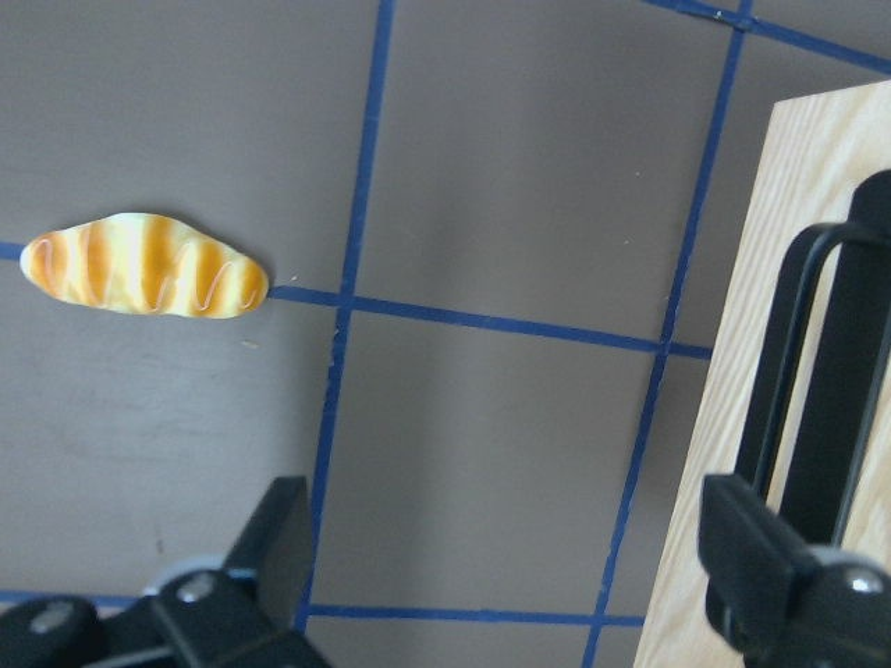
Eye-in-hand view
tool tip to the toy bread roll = 0.299 metres.
